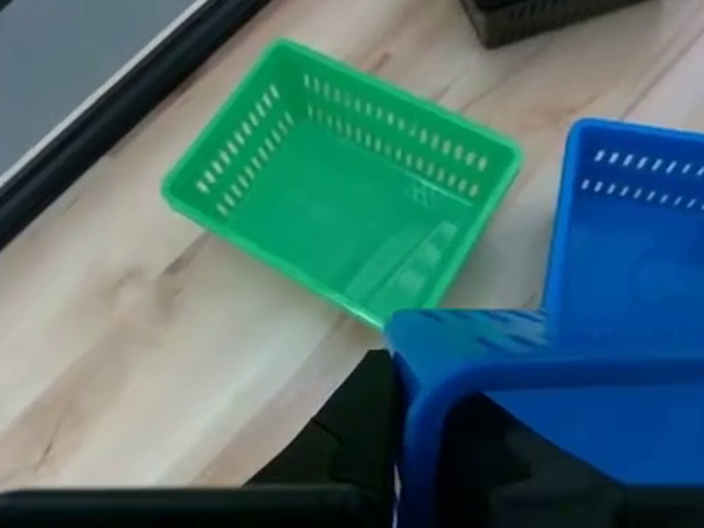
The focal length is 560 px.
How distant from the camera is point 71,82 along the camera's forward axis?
1407 millimetres

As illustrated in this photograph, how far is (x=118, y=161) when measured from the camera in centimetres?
37.1

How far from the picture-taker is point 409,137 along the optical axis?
1.039ft

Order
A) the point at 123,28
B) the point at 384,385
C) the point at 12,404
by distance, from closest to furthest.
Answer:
the point at 384,385 < the point at 12,404 < the point at 123,28

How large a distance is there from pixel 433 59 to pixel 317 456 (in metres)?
0.354

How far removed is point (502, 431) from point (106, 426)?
11.70 inches

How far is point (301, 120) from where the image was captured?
1.167 ft

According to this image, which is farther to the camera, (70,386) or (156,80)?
(156,80)

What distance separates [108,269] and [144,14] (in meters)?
1.351

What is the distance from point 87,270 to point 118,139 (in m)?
0.094

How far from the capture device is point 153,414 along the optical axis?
312 millimetres

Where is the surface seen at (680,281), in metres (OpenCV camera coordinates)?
(0.176, 0.009, 0.301)

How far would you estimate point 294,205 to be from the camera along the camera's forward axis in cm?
34.2

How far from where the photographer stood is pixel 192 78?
388 mm

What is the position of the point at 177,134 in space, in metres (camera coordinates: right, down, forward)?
(-0.117, -0.086, 0.374)

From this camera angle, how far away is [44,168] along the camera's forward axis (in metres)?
0.360

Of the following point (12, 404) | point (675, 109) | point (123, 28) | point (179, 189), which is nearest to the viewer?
point (179, 189)

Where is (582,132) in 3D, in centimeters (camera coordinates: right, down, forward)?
(11.2, -6.4, 27.6)

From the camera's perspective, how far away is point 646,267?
1.001 ft

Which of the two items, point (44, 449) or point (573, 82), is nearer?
point (44, 449)

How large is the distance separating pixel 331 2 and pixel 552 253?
25.2 cm

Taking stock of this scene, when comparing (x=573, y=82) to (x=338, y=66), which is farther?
(x=573, y=82)

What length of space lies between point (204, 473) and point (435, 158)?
0.215 meters
